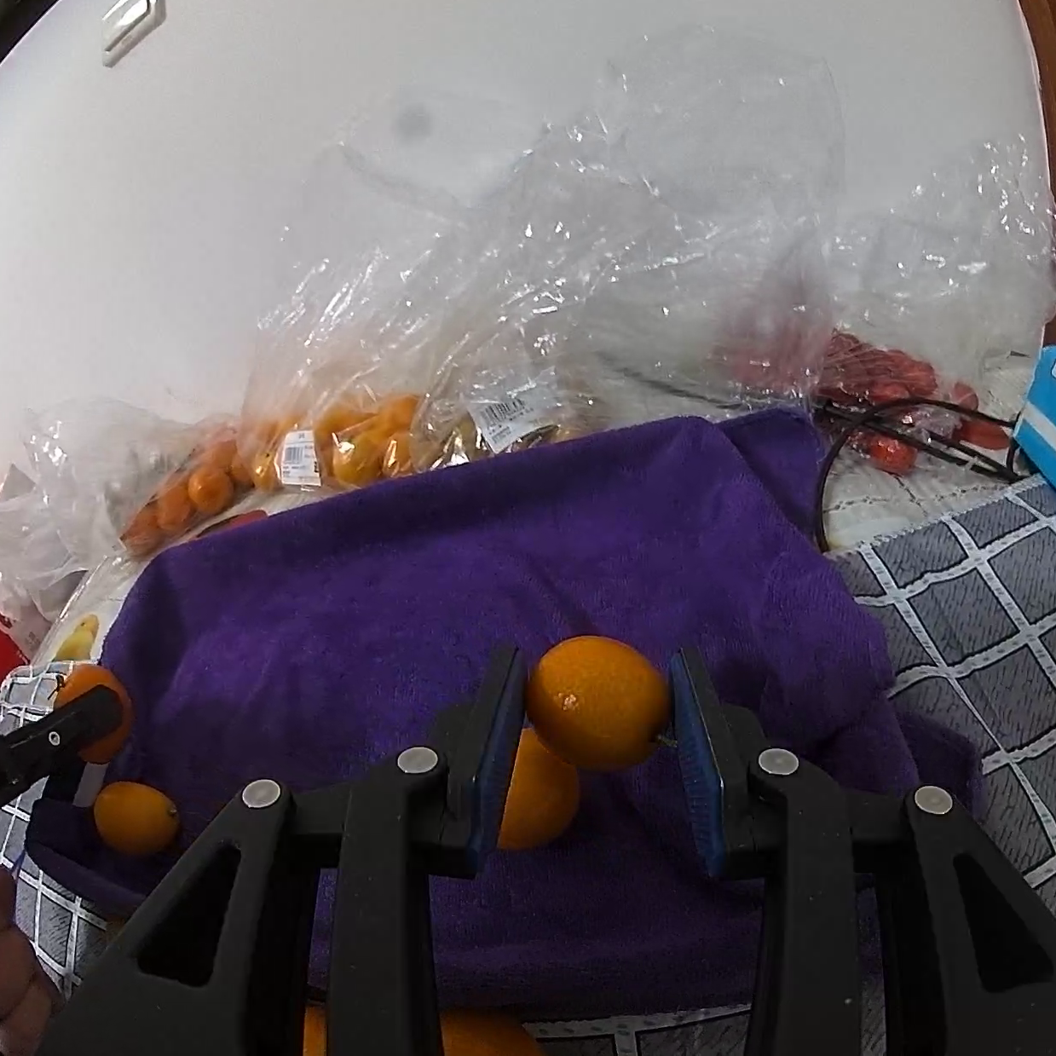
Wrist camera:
Query: Which of these is closer to the viewer: the purple towel at [301, 646] or the orange at [595, 695]? Answer in a sentence.
Result: In the comparison between the purple towel at [301, 646] and the orange at [595, 695], the closer to the camera is the orange.
Query: How wide is the orange at [595, 695], for grasping purposes? Answer in a sentence.
Result: The orange at [595, 695] has a width of 30 millimetres.
